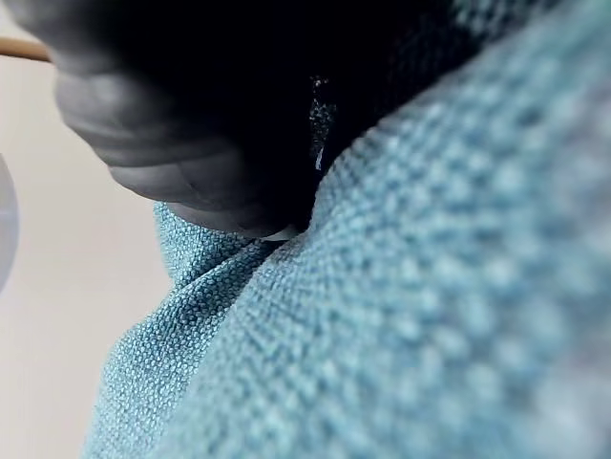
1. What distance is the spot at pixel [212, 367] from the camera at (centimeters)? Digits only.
7.2
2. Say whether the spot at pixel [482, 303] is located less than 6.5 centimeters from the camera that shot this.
Yes.
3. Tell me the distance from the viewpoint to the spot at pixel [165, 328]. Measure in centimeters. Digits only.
8.2
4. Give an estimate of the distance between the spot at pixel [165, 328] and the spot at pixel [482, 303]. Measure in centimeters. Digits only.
8.0
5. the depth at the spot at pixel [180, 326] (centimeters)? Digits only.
8.1
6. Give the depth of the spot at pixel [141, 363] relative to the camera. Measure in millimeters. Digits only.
80
